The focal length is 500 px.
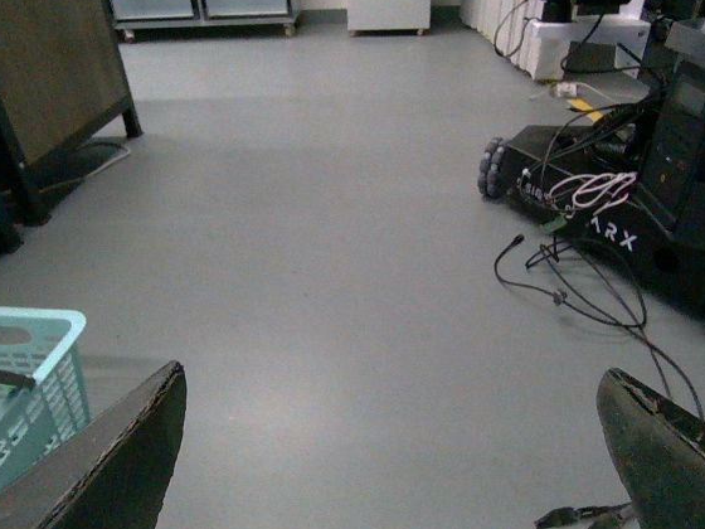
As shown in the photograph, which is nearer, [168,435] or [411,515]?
[168,435]

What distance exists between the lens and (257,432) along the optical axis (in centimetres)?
71.1

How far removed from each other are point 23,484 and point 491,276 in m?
1.013

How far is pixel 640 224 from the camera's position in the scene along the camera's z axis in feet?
2.964

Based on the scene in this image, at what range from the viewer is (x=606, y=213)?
964 mm

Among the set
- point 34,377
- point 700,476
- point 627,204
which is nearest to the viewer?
point 700,476

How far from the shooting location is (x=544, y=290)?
3.214 feet

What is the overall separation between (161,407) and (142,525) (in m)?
0.019

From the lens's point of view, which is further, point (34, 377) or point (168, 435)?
point (34, 377)

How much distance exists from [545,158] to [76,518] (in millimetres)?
1113

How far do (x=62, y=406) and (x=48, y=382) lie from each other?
0.043 metres

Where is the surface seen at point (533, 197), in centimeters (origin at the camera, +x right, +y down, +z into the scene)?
(39.7, -14.8, 110.5)

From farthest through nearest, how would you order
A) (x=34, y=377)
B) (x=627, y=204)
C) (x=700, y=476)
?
1. (x=627, y=204)
2. (x=34, y=377)
3. (x=700, y=476)

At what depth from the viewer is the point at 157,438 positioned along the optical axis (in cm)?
8.4

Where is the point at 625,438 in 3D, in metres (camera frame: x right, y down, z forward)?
(0.049, 0.032, 0.090)

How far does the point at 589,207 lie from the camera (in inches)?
38.82

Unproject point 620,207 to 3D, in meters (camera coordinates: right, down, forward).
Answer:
(0.499, -0.107, 0.933)

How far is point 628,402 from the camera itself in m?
0.089

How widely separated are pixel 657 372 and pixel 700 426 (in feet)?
2.748

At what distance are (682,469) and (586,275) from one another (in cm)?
102.7

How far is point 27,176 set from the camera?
1.204 metres

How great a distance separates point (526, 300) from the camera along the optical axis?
3.131 ft

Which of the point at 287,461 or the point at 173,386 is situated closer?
the point at 173,386
